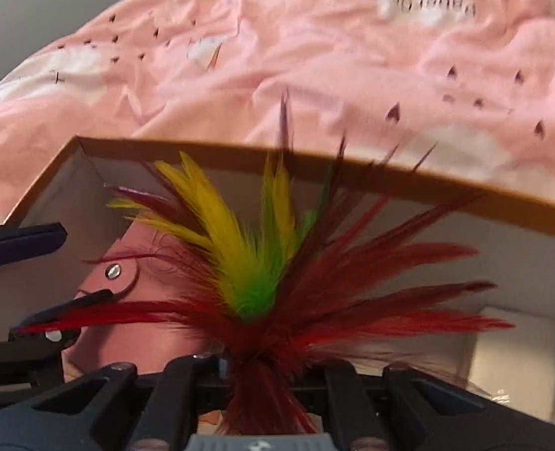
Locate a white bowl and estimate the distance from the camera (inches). white bowl not found
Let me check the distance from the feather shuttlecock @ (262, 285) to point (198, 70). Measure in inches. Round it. 14 in
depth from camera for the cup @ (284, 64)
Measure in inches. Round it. not visible
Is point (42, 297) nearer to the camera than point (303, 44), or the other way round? point (42, 297)
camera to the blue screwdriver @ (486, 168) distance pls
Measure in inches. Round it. no blue screwdriver visible
